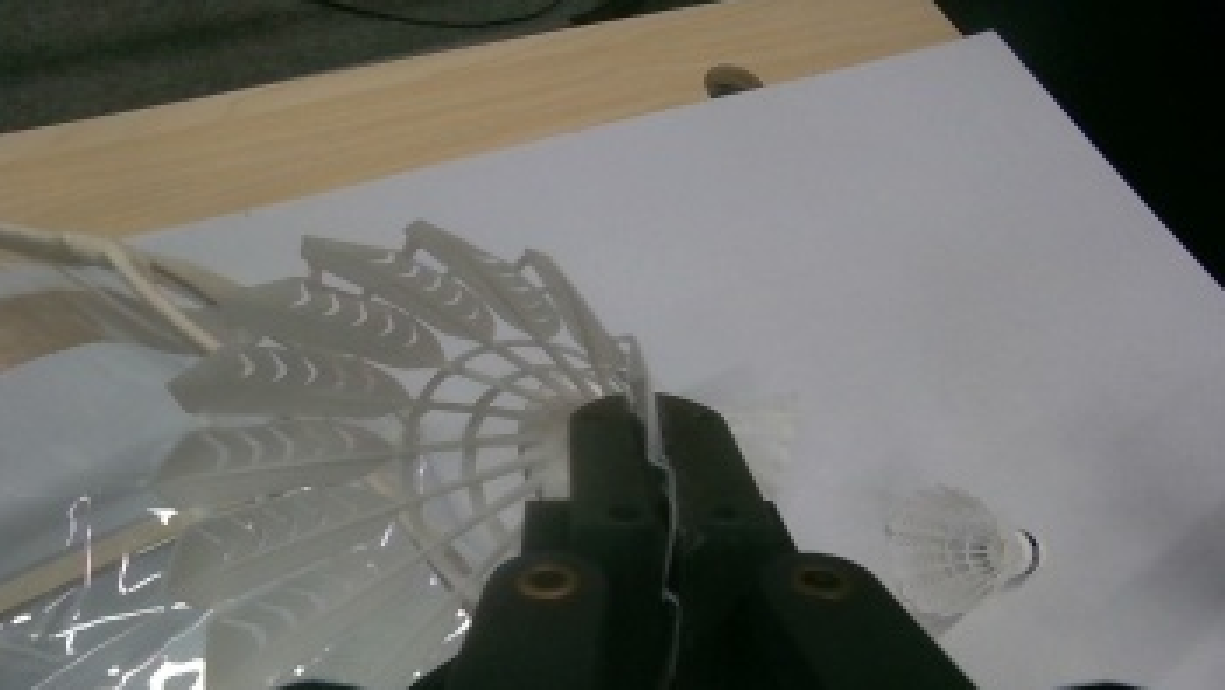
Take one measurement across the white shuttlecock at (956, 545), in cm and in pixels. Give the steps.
Real span ≈ 6.1 cm
Edges: (928, 492), (984, 597)
Apparent span = √((984 - 928)² + (597 - 492)²) = 119 px
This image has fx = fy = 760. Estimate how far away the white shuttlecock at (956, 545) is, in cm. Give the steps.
Distance from the camera = focal length × real span / apparent span = 760 × 6.1 / 119 = 39.0 cm
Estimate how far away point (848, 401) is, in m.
0.43
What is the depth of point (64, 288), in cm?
21.9
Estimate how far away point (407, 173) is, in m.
0.43
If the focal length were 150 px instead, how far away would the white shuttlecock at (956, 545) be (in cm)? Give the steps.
Distance from the camera = focal length × real span / apparent span = 150 × 6.1 / 119 = 7.7 cm
